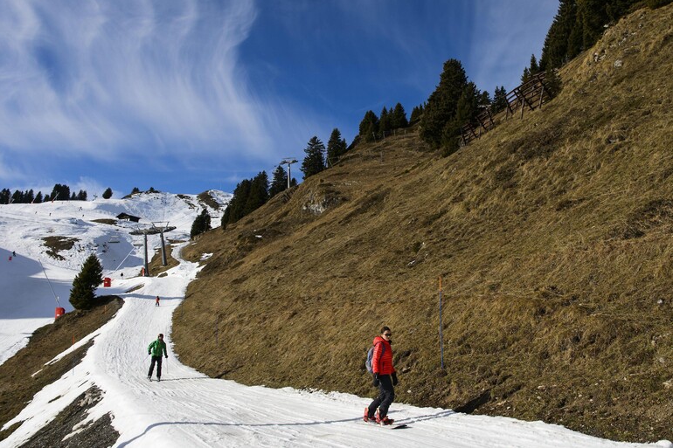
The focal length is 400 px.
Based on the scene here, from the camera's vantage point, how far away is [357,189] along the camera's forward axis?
6018 cm

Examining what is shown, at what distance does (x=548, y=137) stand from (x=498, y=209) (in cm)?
675

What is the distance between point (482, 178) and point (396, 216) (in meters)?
7.21

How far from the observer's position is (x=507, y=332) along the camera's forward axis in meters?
11.4

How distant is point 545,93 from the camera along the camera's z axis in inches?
1408

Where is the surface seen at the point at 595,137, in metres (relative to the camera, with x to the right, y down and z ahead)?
(13.56, -4.53, 21.06)

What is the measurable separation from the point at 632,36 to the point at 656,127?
49.0ft

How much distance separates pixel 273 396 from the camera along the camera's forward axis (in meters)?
13.5

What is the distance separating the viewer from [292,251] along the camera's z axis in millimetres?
38856

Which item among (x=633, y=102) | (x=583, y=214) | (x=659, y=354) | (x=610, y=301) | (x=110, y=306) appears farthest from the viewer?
(x=110, y=306)

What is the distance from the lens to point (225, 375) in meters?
18.6

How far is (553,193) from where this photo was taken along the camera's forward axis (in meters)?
19.7

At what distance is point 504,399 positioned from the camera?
921 cm

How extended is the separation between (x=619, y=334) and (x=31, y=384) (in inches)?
1210

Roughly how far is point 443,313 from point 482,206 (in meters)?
11.0

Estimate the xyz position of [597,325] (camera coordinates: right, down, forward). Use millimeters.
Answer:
(6317, 2455, 9747)

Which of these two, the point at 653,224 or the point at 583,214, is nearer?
the point at 653,224

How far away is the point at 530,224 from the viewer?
723 inches

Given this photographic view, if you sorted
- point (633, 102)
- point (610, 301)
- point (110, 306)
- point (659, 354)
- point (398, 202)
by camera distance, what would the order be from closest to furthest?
point (659, 354)
point (610, 301)
point (633, 102)
point (398, 202)
point (110, 306)

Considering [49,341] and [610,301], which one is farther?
[49,341]

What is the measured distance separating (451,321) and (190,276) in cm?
4958

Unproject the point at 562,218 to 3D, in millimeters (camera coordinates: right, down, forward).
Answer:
(9479, -219, 16885)

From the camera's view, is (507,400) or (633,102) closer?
(507,400)
